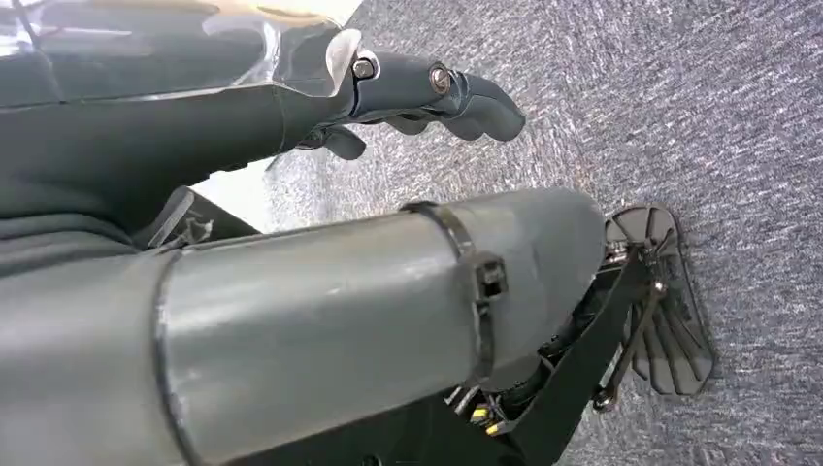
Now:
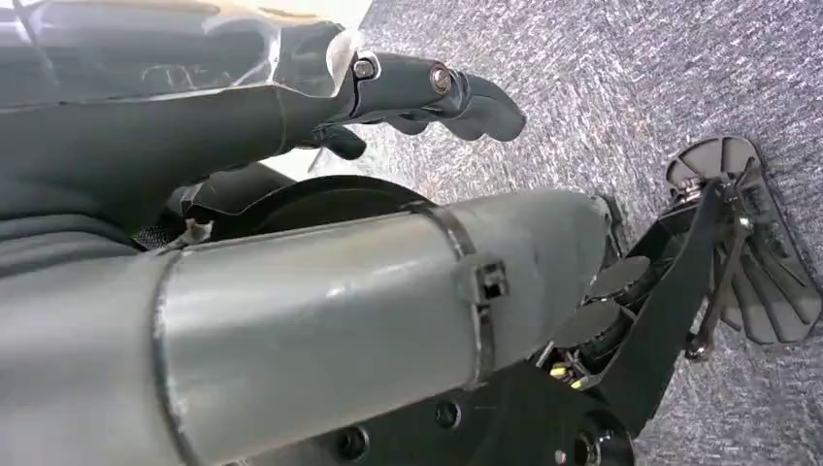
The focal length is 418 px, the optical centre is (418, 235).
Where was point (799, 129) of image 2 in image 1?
[710, 210]
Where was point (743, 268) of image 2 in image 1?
[655, 325]
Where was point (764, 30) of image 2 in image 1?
[692, 119]
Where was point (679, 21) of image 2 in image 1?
[626, 97]
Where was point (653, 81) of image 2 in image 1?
[599, 144]
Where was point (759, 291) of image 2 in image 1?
[665, 346]
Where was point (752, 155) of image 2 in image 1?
[672, 227]
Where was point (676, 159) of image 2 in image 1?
[611, 219]
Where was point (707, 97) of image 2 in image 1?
[642, 168]
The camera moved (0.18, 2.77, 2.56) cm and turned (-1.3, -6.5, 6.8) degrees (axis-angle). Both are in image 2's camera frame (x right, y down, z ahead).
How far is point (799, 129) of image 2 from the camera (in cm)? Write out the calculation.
Match in image 1: (710, 210)
Lens distortion: small
With the camera's turn undone = (710, 210) rotated by (1.3, 6.5, -6.8) degrees = (782, 157)
Shift in y = 157 − 129 = 28 px
Pixels from centre = 157 − 235 = -78 px
Depth = (focal length × move down − pixels from centre × move ahead) / shift = (418 × 2.77 − (-78) × 2.56) / 28 = (1157.86 − (-199.68)) / 28 = 1357.54 / 28 = 48.5 cm
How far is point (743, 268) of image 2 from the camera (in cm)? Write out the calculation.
Match in image 1: (655, 325)
Lens distortion: small
With the camera's turn undone = (655, 325) rotated by (1.3, 6.5, -6.8) degrees = (730, 288)
Shift in y = 288 − 268 = 20 px
Pixels from centre = 288 − 235 = 53 px
Depth = (focal length × move down − pixels from centre × move ahead) / shift = (418 × 2.77 − 53 × 2.56) / 20 = (1157.86 − 135.68) / 20 = 1022.18 / 20 = 51.1 cm
